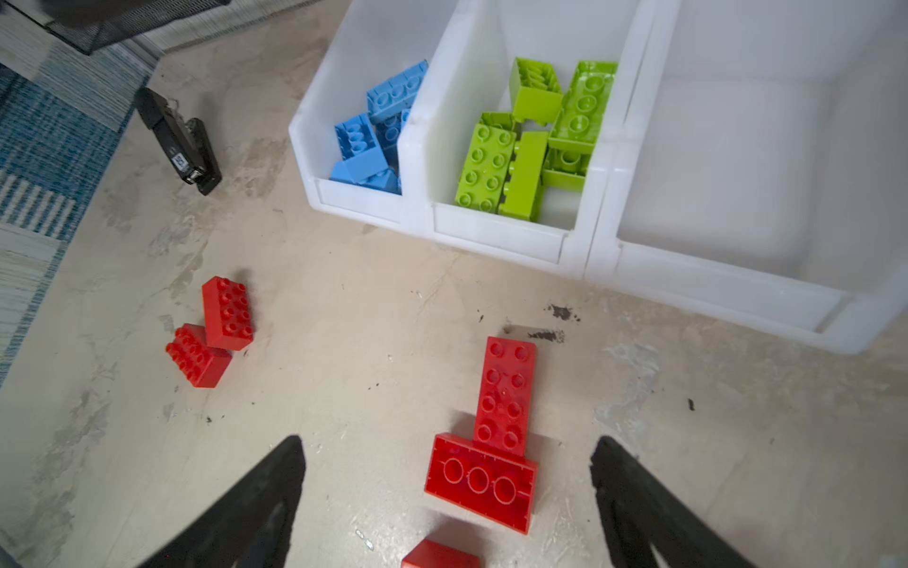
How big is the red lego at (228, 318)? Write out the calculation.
Real size ≈ 6.6 cm
Edge pixels: (223, 278), (232, 350)
Size in pixels = √((232 - 223)² + (350 - 278)²) = 73 px
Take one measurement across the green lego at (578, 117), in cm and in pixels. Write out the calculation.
Real size ≈ 6.6 cm
Edge pixels: (569, 150), (595, 61)
Size in pixels = √((595 - 569)² + (150 - 61)²) = 93 px
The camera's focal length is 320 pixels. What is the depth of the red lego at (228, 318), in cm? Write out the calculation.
Distance from the camera = focal length × real size / size in pixels = 320 × 6.6 / 73 = 28.9 cm
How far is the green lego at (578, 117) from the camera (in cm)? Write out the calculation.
Distance from the camera = focal length × real size / size in pixels = 320 × 6.6 / 93 = 22.7 cm
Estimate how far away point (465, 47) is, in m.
0.217
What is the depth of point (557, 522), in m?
0.189
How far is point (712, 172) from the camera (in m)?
0.210
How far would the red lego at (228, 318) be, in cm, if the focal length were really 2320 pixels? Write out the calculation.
Distance from the camera = focal length × real size / size in pixels = 2320 × 6.6 / 73 = 209.8 cm
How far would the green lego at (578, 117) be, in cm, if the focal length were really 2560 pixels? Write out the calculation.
Distance from the camera = focal length × real size / size in pixels = 2560 × 6.6 / 93 = 181.7 cm
